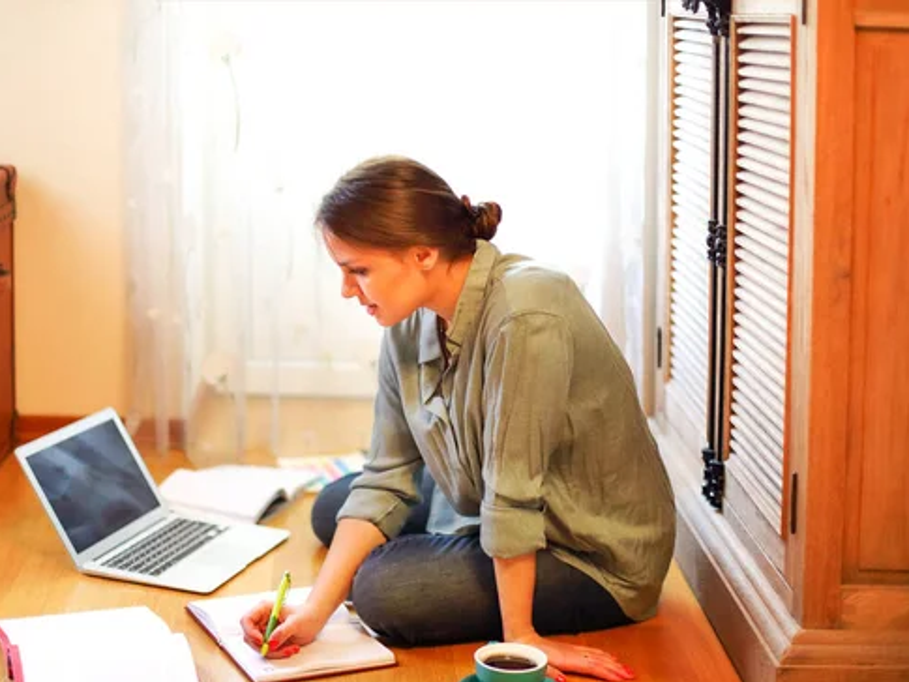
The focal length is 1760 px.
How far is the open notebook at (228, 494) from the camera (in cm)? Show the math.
Endpoints: (159, 486), (297, 493)
Physical size: about 25.2 cm
Apparent size = sqrt((297 - 159)^2 + (493 - 486)^2) = 138 px
Distance from the camera = focal length * physical size / apparent size = 1760 * 25.2 / 138 = 321.4 cm
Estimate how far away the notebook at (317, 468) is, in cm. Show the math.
Endpoints: (278, 466), (366, 459)
Physical size: about 17.0 cm
Apparent size = sqrt((366 - 278)^2 + (466 - 459)^2) = 88 px
Distance from the camera = focal length * physical size / apparent size = 1760 * 17.0 / 88 = 340.0 cm
